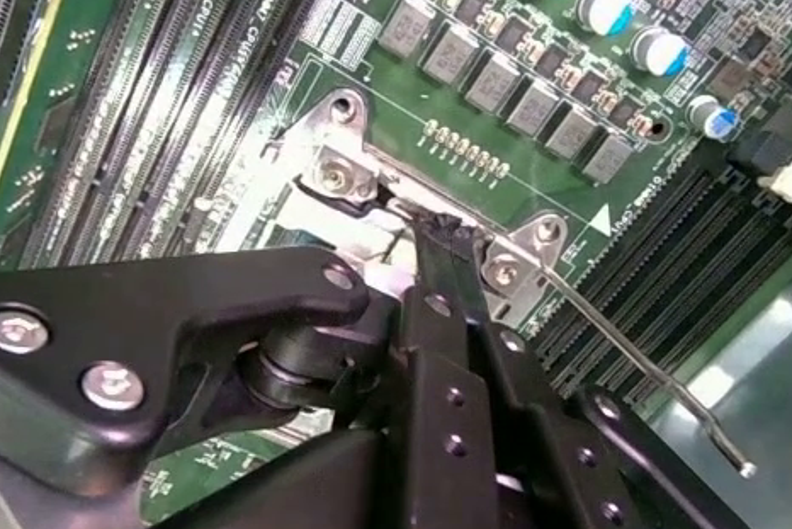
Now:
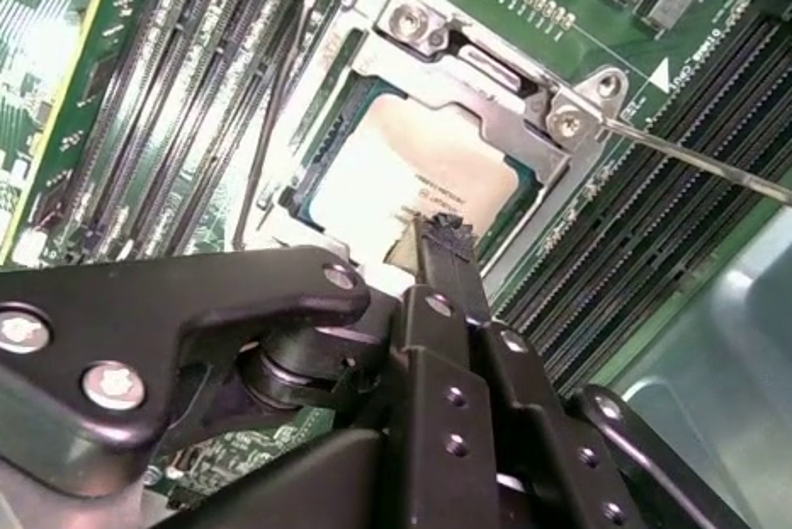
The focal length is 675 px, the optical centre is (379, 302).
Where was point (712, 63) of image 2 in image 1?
[654, 211]
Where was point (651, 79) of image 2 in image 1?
[592, 223]
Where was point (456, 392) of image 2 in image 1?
on the gripper
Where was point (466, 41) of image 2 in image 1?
[394, 195]
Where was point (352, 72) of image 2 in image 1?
[276, 226]
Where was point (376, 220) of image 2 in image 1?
hidden
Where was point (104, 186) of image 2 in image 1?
hidden
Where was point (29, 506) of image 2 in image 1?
on the gripper
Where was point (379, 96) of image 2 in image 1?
hidden
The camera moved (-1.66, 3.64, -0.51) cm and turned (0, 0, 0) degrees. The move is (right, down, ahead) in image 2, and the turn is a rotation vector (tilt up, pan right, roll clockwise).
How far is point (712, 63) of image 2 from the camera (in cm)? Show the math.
Match in image 1: (654, 211)
Lens distortion: small
Corrected for the turn = (654, 211) rotated by (0, 0, 0) degrees = (654, 211)
Disparity in y = 211 - 63 = 148 px
Pixels from centre = 211 - 302 = -91 px
Depth = (focal length * move down - pixels from centre * move ahead) / disparity = (675 * 3.64 - (-91) * (-0.51)) / 148 = (2457 - 46.41) / 148 = 2410.59 / 148 = 16.3 cm
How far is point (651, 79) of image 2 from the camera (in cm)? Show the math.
Match in image 1: (592, 223)
Lens distortion: small
Corrected for the turn = (592, 223) rotated by (0, 0, 0) degrees = (592, 223)
Disparity in y = 223 - 79 = 144 px
Pixels from centre = 223 - 302 = -79 px
Depth = (focal length * move down - pixels from centre * move ahead) / disparity = (675 * 3.64 - (-79) * (-0.51)) / 144 = (2457 - 40.29) / 144 = 2416.71 / 144 = 16.8 cm
